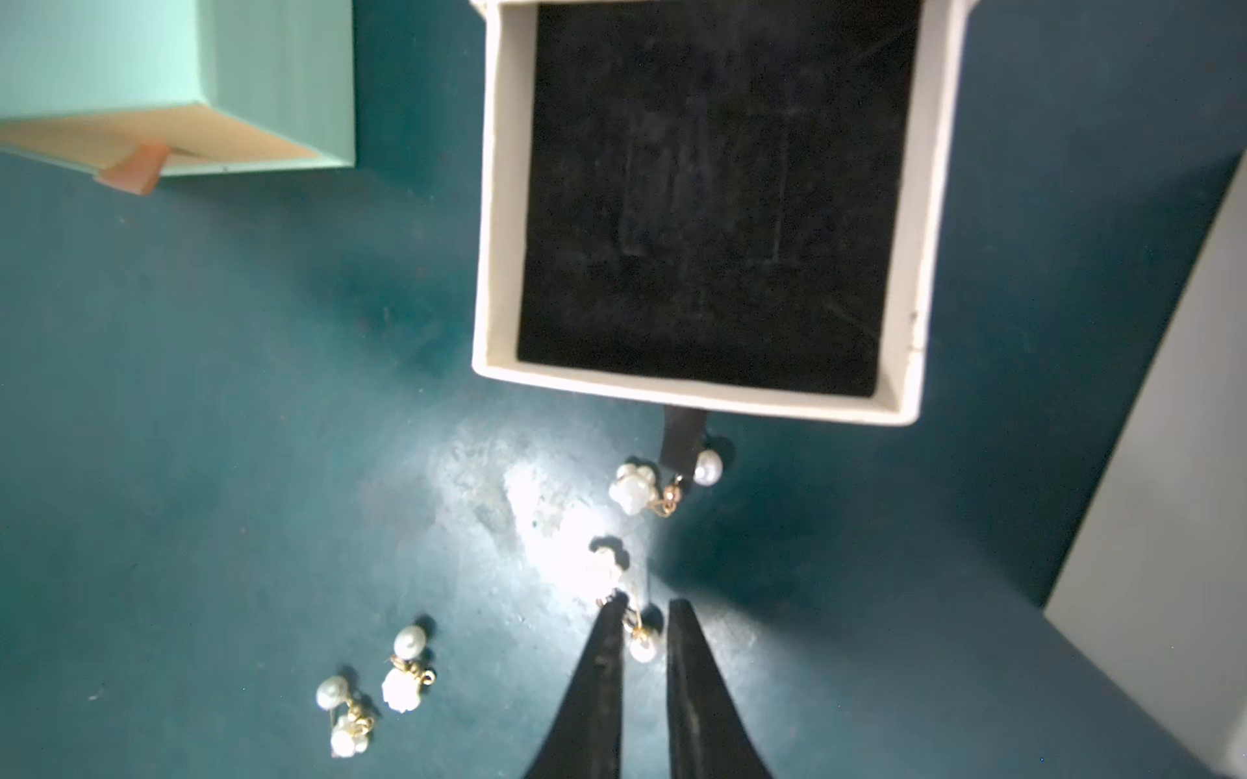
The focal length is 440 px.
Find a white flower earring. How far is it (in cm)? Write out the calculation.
Pixel: (409, 677)
Edge pixels: (400, 712), (423, 629)
Apparent size = sqrt((423 - 400)**2 + (712 - 629)**2) = 86 px
Physical size ~ 2.6 cm
Distance = focal length * physical size / apparent size = 440 * 2.6 / 86 = 13.3 cm
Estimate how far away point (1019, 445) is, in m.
0.095
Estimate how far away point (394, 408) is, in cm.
13.0
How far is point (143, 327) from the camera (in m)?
0.152
